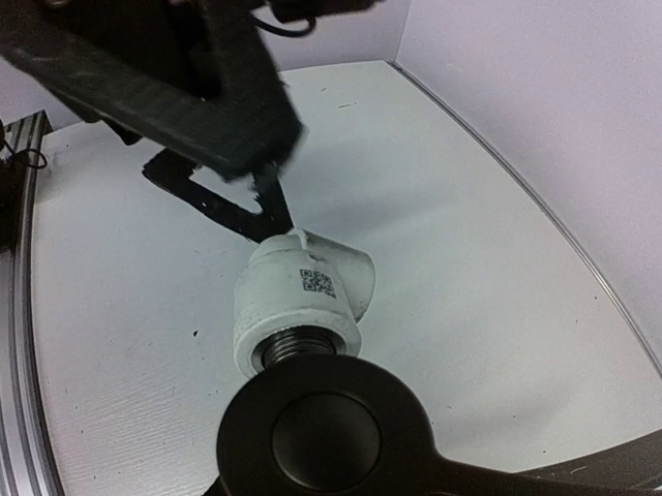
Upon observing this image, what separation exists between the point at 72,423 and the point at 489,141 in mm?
745

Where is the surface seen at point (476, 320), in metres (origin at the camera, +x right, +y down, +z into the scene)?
(0.170, 0.081, 0.368)

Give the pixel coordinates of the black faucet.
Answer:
[322, 435]

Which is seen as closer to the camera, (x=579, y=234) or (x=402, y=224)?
(x=402, y=224)

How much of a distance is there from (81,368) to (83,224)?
0.614ft

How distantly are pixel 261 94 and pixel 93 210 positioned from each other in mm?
436

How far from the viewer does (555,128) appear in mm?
464

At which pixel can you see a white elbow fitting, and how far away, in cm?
(301, 295), 9.5 cm

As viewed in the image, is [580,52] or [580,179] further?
[580,179]

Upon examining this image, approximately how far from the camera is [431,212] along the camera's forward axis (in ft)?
1.49

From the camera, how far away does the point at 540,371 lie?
33.7 centimetres

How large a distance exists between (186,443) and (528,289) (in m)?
0.42

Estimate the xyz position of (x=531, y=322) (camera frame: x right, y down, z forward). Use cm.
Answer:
(24.9, 8.9, 37.3)

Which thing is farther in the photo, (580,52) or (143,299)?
(580,52)

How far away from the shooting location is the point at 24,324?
0.941 ft

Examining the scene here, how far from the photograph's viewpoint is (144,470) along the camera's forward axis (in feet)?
0.79

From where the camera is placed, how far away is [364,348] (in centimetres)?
33.7

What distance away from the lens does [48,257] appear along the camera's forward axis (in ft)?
1.13

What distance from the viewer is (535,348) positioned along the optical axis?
35.3cm
